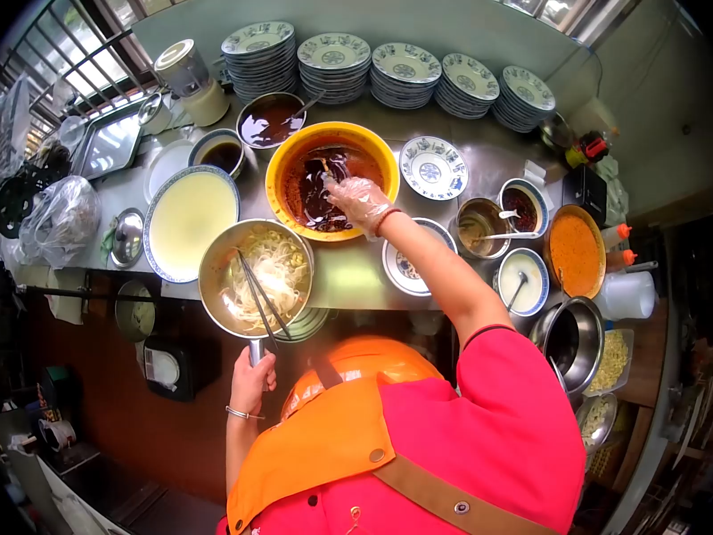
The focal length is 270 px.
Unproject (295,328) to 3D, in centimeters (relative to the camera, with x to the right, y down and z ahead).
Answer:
(-25.5, 25.2, 109.8)

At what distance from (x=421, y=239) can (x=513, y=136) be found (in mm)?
731

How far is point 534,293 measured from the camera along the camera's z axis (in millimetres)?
642

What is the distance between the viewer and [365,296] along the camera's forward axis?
1016 millimetres

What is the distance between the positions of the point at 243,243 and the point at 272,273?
0.328ft

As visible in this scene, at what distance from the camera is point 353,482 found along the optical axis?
17.5 centimetres

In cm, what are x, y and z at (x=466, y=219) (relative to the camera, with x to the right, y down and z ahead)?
(31.1, -13.8, 72.6)

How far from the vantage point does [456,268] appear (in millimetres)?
398

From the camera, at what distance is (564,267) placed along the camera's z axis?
62.7 cm

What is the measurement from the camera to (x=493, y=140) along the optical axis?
0.79 m

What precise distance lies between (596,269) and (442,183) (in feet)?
2.02

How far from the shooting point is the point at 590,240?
652 mm

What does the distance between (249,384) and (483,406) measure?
13.28 inches

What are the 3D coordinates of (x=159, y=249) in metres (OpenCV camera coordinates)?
(-0.494, -0.047, 0.556)

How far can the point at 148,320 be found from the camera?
1.22 meters

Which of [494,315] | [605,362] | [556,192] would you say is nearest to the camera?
[494,315]

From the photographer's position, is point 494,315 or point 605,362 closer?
point 494,315

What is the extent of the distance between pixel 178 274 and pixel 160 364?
2.364 ft

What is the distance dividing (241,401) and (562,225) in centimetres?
91.3

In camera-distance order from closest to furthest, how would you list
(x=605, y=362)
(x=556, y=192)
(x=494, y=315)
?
(x=494, y=315), (x=605, y=362), (x=556, y=192)

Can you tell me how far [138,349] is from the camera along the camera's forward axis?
1.17m

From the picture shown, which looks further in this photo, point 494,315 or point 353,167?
point 353,167
